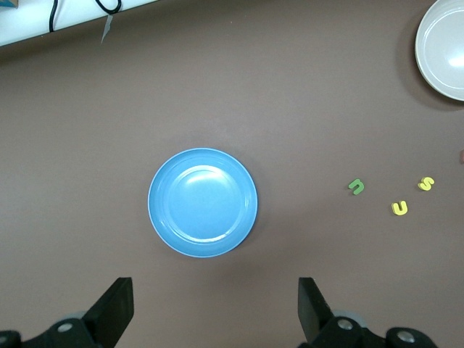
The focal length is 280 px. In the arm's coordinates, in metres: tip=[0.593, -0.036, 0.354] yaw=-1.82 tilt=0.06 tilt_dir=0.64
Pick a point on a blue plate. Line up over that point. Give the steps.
Blue plate: pixel (201, 193)
Where the gripper would land: (238, 201)
Offset right in the image ≈ -0.068 m
Offset up in the image ≈ 0.015 m
Image right, in the arm's axes = (cos(yaw), sin(yaw)) = (cos(-1.82), sin(-1.82)) = (-0.247, -0.969)
Image up, in the arm's axes = (-sin(yaw), cos(yaw)) = (0.969, -0.247)
Move = offset right × image right + offset up × image up = -0.068 × (-0.247, -0.969) + 0.015 × (0.969, -0.247) = (0.031, 0.062) m
New position = tip + move = (0.593, -0.036) + (0.031, 0.062) = (0.624, 0.026) m
Length of the move = √(0.031² + 0.062²) = 0.069 m
Lined up already (within 0.02 m)? 0.069 ≥ 0.02, so no
